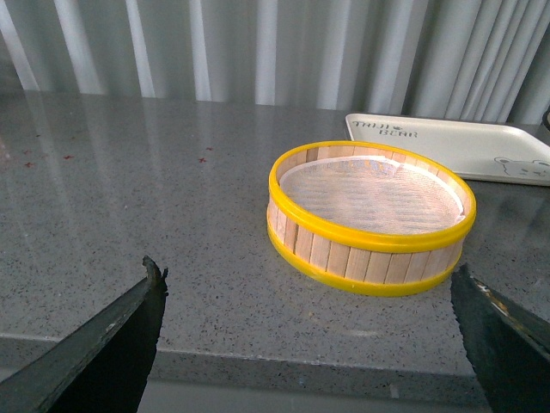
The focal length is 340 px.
What's the depth to the spot at pixel (x=531, y=81)? Roughly is fine. Write numbers in words. seventy-seven centimetres
Is the spot at pixel (x=418, y=149) further away from the camera than the spot at pixel (x=88, y=38)? (yes/no) no
State how much farther from the camera the spot at pixel (x=540, y=102) is than the spot at pixel (x=403, y=316). Roughly is fine. Write numbers in words. forty-nine centimetres
What's the depth to the spot at pixel (x=296, y=231)? Roughly is fine. Write numbers in words. thirty-two centimetres
Let me know the depth of the spot at pixel (x=450, y=167). Roughly is fine. Write numbers in words. fifty-eight centimetres
Give me the direct distance from the spot at pixel (x=403, y=316) to the spot at pixel (x=450, y=167). Roughly is fine. Write numbers in words. thirty-eight centimetres
What distance is there between the spot at pixel (x=531, y=81) and the spot at pixel (x=418, y=149)? Roughly is fine. Write numbers in words. thirty-eight centimetres
